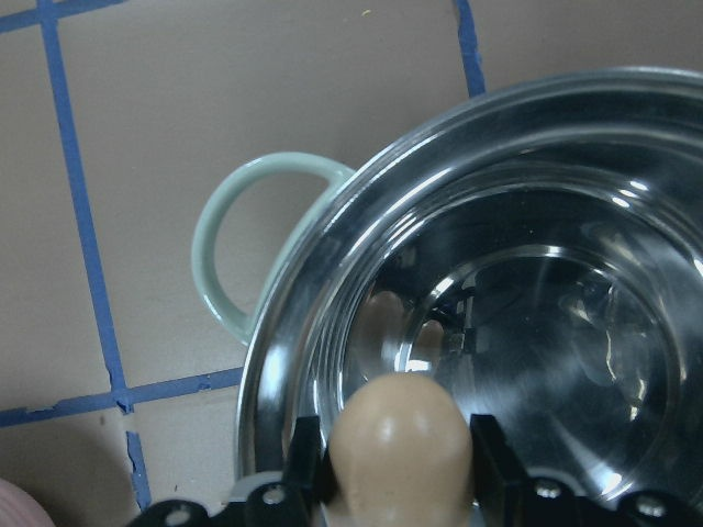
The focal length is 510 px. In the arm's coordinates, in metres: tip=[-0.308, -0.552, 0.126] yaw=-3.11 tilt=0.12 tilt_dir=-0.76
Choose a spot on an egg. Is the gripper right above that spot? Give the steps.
Egg: pixel (401, 449)
Where the gripper would land: (393, 447)
Offset right in the image ≈ 0.002 m
Offset up in the image ≈ 0.010 m
Image right, in the arm's axes = (cos(yaw), sin(yaw)) = (cos(-3.11), sin(-3.11)) = (-1.000, -0.032)
Image up, in the arm's axes = (-sin(yaw), cos(yaw)) = (0.032, -1.000)
Move = offset right * image right + offset up * image up = 0.002 * (-1.000, -0.032) + 0.010 * (0.032, -1.000) = (-0.002, -0.010) m
Target = tip + move = (-0.308, -0.552) + (-0.002, -0.010) = (-0.310, -0.562) m
Distance to move = sqrt((-0.002)^2 + (-0.010)^2) = 0.010 m
Lined up (within 0.02 m)? 0.010 < 0.02, so yes
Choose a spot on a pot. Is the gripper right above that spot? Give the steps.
Pot: pixel (511, 257)
Where the gripper would land: (393, 447)
Offset right in the image ≈ 0.054 m
Offset up in the image ≈ 0.059 m
Image right, in the arm's axes = (cos(yaw), sin(yaw)) = (cos(-3.11), sin(-3.11)) = (-1.000, -0.032)
Image up, in the arm's axes = (-sin(yaw), cos(yaw)) = (0.032, -1.000)
Move = offset right * image right + offset up * image up = 0.054 * (-1.000, -0.032) + 0.059 * (0.032, -1.000) = (-0.052, -0.061) m
Target = tip + move = (-0.308, -0.552) + (-0.052, -0.061) = (-0.360, -0.613) m
Distance to move = sqrt((-0.052)^2 + (-0.061)^2) = 0.080 m
Lined up (within 0.02 m)? 0.080 >= 0.02, so no
